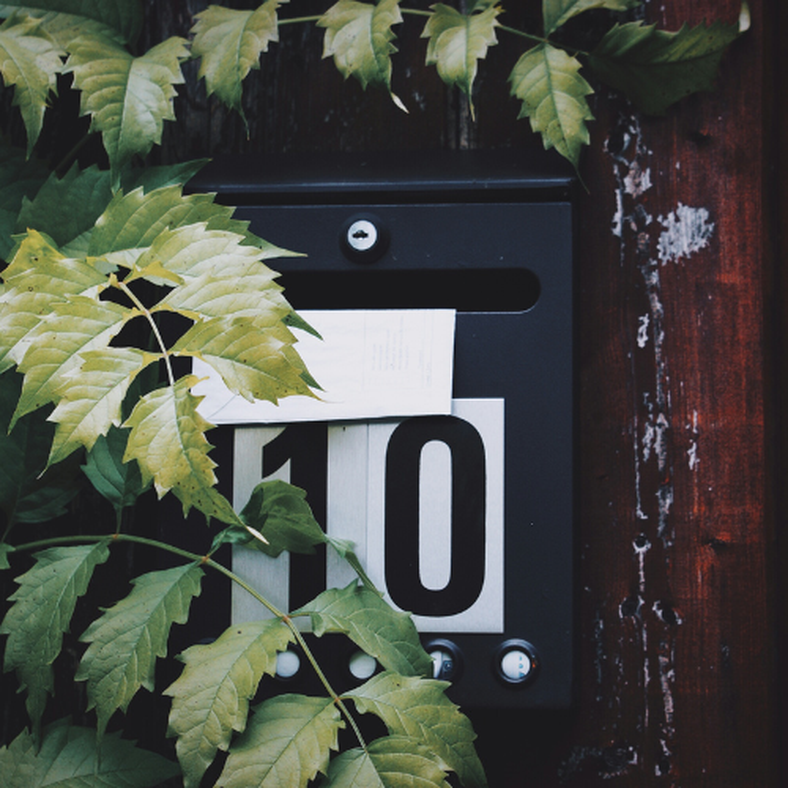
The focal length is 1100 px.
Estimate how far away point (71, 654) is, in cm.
67.7
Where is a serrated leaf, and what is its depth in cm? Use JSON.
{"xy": [134, 639], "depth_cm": 55.1}
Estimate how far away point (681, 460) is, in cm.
66.2
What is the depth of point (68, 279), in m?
0.54
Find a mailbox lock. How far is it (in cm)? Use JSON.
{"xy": [364, 238], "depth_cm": 63.2}
